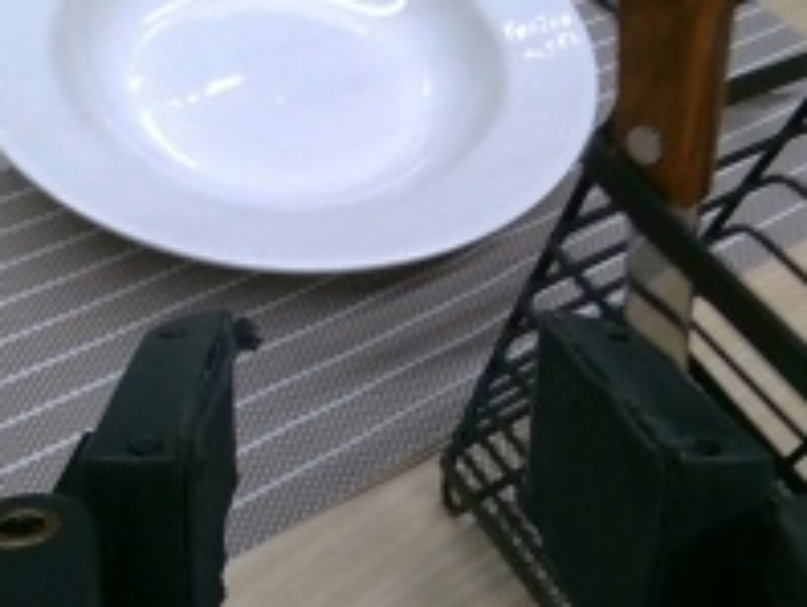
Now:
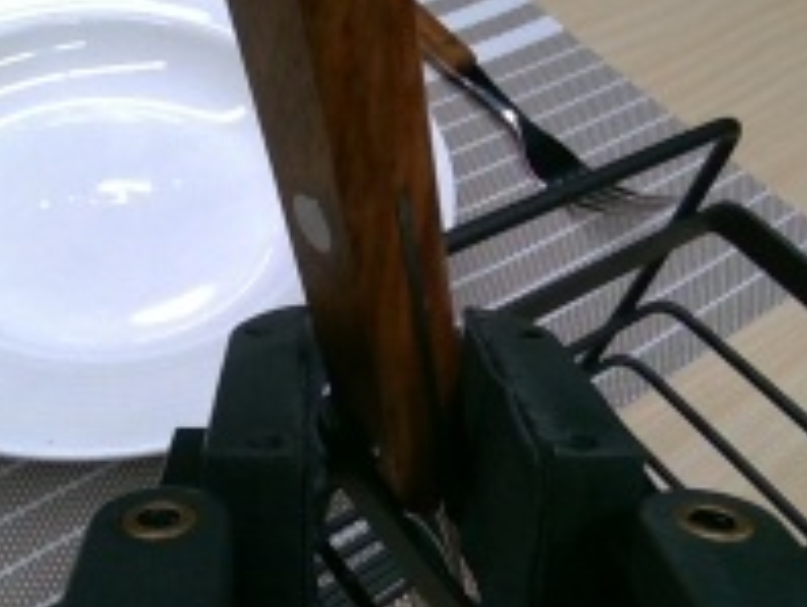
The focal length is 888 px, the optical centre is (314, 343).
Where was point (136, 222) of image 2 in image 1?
[308, 93]
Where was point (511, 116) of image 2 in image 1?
hidden
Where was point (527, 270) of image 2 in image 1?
hidden
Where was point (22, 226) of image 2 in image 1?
[209, 92]
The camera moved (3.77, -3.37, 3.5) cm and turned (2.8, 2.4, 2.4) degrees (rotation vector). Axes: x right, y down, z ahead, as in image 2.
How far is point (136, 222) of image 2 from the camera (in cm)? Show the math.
Same point in image 1: (308, 93)
Lens distortion: small
Corrected for the turn = (308, 93) rotated by (-2.8, -2.4, -2.4) degrees = (262, 140)
Disparity in x = 262 - 136 = 126 px
Pixels from centre = 262 - 314 = -52 px
Depth = (focal length * move right - pixels from centre * move ahead) / disparity = (888 * 3.77 - (-52) * 3.5) / 126 = (3347.76 - (-182)) / 126 = 3529.76 / 126 = 28.0 cm
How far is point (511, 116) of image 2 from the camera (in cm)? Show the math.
Same point in image 1: hidden, so can't triangulate
Estimated depth: about 34.0 cm
